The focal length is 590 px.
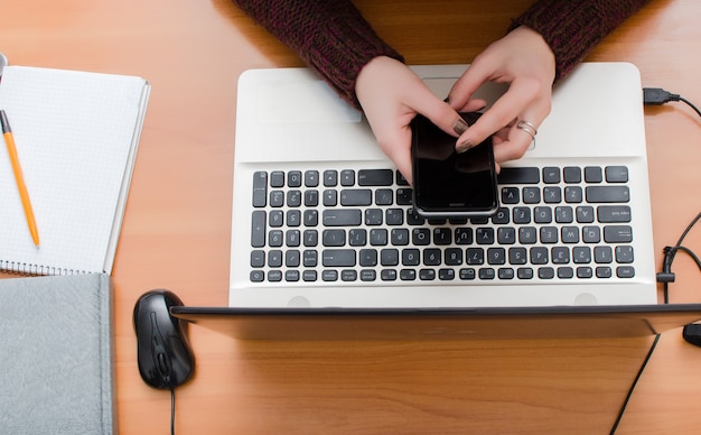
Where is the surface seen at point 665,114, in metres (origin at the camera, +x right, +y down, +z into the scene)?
(0.35, -0.12, 0.67)

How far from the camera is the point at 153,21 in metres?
0.72

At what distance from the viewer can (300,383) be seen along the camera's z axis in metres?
0.64

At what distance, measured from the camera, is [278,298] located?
61 cm

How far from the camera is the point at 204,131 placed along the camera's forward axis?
0.69 meters

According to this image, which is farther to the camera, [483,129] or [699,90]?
[699,90]

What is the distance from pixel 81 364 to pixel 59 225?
0.16 m

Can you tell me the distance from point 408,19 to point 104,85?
368 mm

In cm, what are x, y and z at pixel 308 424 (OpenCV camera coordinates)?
(-4, 22, 64)

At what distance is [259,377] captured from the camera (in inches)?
25.4

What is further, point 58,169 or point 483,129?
point 58,169

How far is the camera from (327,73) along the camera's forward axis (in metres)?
0.64

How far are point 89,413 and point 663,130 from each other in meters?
0.70

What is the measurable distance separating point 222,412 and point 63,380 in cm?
17

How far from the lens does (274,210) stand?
0.62 m

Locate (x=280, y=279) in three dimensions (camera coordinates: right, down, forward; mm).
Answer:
(-72, 64, 610)

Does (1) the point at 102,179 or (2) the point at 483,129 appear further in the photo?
(1) the point at 102,179

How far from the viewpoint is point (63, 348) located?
0.64 meters

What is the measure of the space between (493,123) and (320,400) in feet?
1.12

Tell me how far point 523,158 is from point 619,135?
0.10 m

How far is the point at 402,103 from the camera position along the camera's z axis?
610 millimetres
